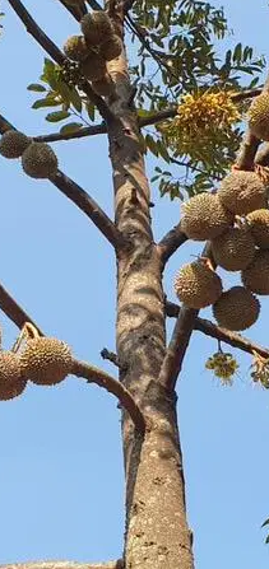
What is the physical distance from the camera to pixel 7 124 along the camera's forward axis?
3.99m

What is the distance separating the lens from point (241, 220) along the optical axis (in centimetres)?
318

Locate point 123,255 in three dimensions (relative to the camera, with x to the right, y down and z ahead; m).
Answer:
(-0.05, -0.12, 3.96)

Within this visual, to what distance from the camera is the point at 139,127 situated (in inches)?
178

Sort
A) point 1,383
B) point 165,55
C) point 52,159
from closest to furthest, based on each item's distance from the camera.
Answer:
point 1,383 < point 52,159 < point 165,55

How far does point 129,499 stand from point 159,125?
2855 mm

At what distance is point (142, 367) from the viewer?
345 cm

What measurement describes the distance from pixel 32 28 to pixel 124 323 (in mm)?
1504

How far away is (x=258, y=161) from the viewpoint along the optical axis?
3174mm

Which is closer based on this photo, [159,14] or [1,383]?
[1,383]

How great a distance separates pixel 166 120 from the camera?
5.32 m

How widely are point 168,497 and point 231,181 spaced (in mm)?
965

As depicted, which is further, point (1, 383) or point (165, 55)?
point (165, 55)

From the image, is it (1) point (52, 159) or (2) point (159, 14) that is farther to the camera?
(2) point (159, 14)

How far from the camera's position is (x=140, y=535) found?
2960 millimetres

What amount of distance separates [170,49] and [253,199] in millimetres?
3314

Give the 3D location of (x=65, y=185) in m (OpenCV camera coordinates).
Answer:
(-0.27, -0.39, 3.91)

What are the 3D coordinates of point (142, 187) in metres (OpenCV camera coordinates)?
(0.03, -0.41, 4.22)

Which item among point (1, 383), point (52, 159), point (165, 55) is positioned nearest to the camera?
point (1, 383)

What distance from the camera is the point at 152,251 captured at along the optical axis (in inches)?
156

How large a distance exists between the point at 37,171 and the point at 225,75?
251 centimetres

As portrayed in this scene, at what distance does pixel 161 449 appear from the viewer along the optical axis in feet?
10.4

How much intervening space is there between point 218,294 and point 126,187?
3.65ft
